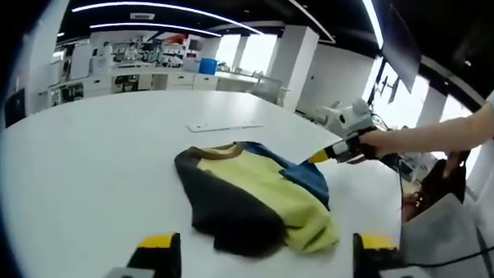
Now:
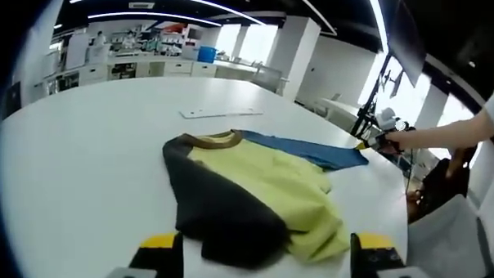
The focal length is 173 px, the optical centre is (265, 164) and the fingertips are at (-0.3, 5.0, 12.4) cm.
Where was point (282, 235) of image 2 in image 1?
[280, 230]
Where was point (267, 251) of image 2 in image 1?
[267, 243]
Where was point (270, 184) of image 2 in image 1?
[268, 187]
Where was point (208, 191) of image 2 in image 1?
[217, 195]
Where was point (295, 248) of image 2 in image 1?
[291, 241]
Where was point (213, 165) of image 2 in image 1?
[219, 173]
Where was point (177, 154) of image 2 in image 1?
[188, 165]
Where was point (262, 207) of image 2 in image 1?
[262, 206]
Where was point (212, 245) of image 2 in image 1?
[221, 239]
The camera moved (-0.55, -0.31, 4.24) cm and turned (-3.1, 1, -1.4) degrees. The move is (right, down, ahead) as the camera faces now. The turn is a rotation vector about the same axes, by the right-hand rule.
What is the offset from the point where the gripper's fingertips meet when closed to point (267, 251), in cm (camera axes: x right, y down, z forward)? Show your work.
Match in image 1: (267, 243)
Lens distortion: small
With the camera's turn undone = (267, 243) rotated by (3.1, -1, 1.4) degrees = (262, 232)
Parallax in y = 232 − 251 = -19 px
Pixels from centre = 232 − 164 = 68 px
Depth = (focal length × move down − pixels from centre × move ahead) ÷ parallax = (173 × (-0.31) − 68 × 4.24) ÷ (-19) = (-53.63 − 288.32) ÷ (-19) = -341.95 ÷ (-19) = 18.0 cm
Right of the camera ≈ 0.3 cm
Down from the camera ≈ 10.0 cm
From the fingertips = (right, down, depth) − fingertips = (0.3, 10.0, 18.0) − (-0.3, 5.0, 12.4) = (0.6, 5.0, 5.6) cm
Between the fingers? no
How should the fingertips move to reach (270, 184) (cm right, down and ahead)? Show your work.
Match in image 1: (268, 187)
Lens distortion: small
With the camera's turn undone = (268, 187) rotated by (3.1, -1, 1.4) degrees = (265, 178)
Parallax in y = 178 − 184 = -6 px, too small to triangulate
Depth by eye ≈ 26.2 cm
Right of the camera = (x − centre x) × depth ÷ focal length = (270 − 265) × 26.2 ÷ 173 = 0.8 cm
Down from the camera = (y − centre y) × depth ÷ focal length = (184 − 164) × 26.2 ÷ 173 = 3.0 cm
From the fingertips = (right, down, depth) − fingertips = (0.8, 3.0, 26.2) − (-0.3, 5.0, 12.4) = (1.1, -2.0, 13.8) cm
Between the fingers? no
